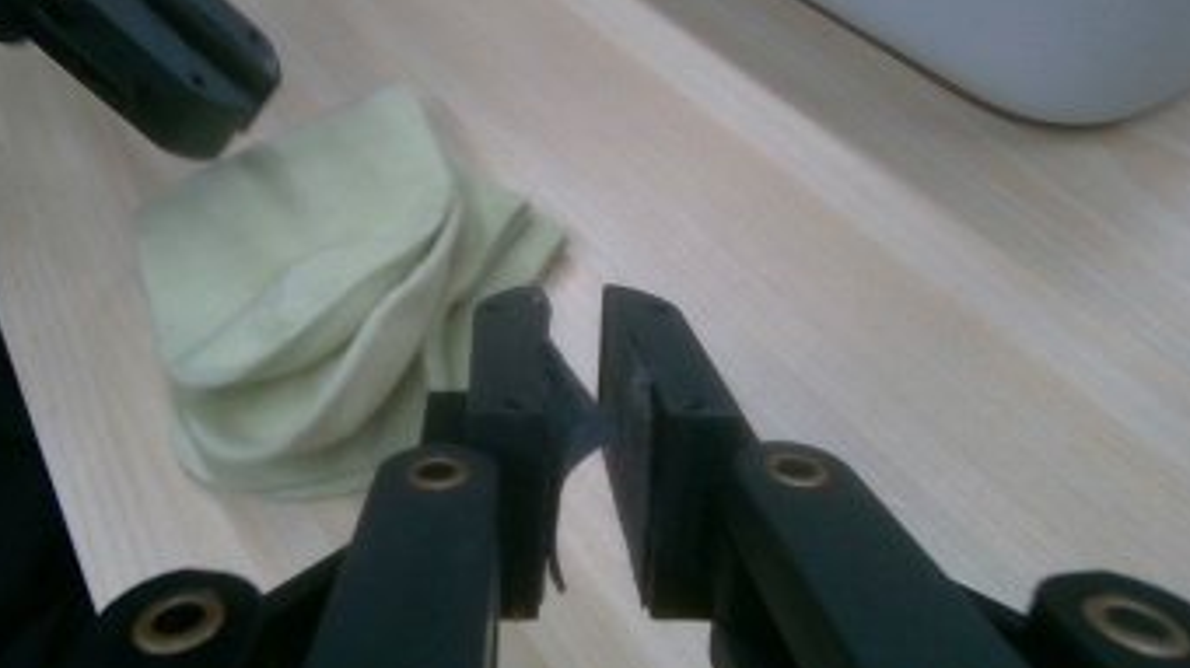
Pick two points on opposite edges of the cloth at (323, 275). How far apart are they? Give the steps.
True span ≈ 9.6 cm
Edges: (179, 436), (439, 148)
Span in the image = √((439 - 179)² + (436 - 148)²) = 388 px
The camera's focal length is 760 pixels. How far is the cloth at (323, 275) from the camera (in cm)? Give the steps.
Distance = focal length × true span / span in the image = 760 × 9.6 / 388 = 18.8 cm
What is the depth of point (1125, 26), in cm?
15.3
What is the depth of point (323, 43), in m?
0.25
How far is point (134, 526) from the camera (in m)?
0.17
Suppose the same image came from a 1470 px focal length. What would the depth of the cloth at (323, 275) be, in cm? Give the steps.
Distance = focal length × true span / span in the image = 1470 × 9.6 / 388 = 36.4 cm
